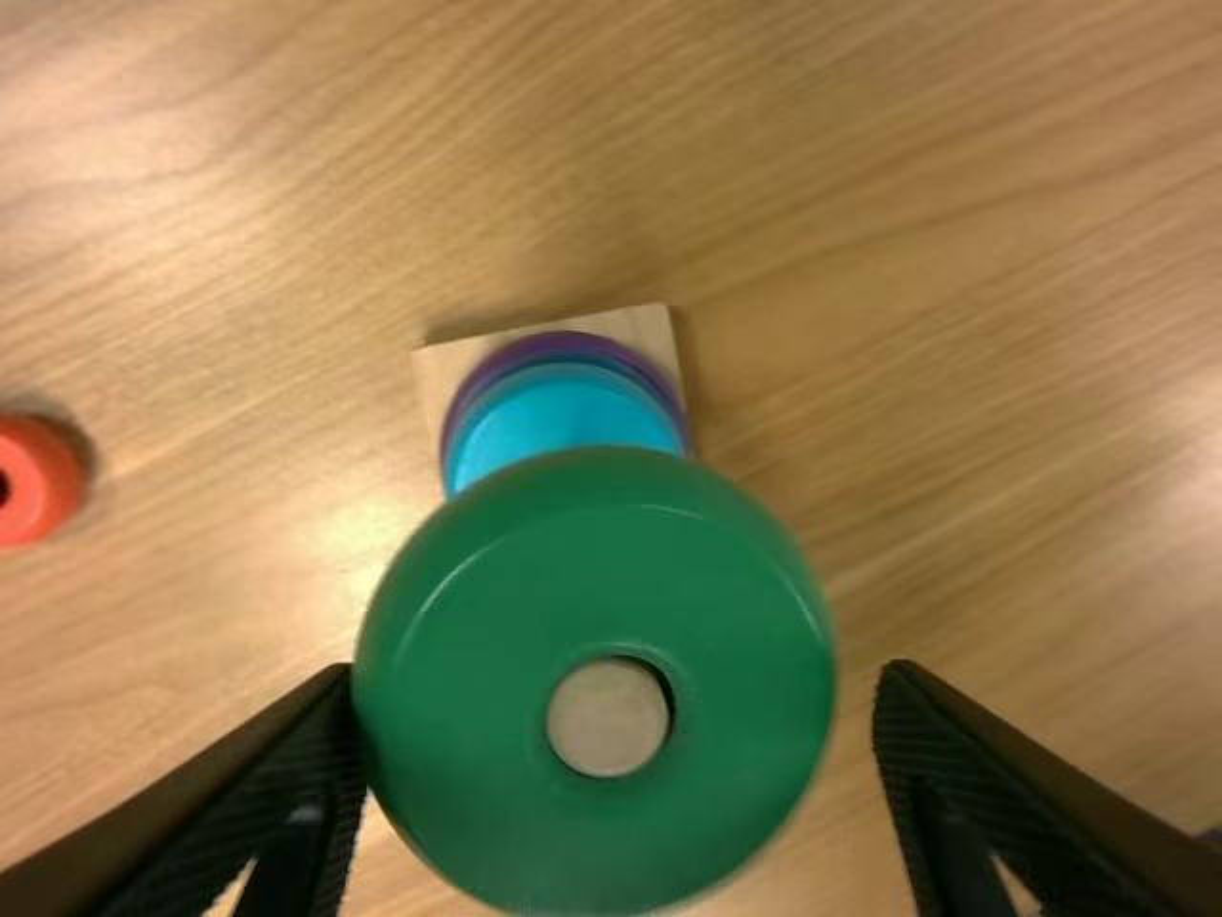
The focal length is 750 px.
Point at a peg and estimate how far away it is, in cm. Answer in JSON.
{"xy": [606, 719], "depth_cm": 8.5}
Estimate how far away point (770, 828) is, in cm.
9.0
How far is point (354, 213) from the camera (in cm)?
24.4
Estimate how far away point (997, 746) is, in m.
0.07
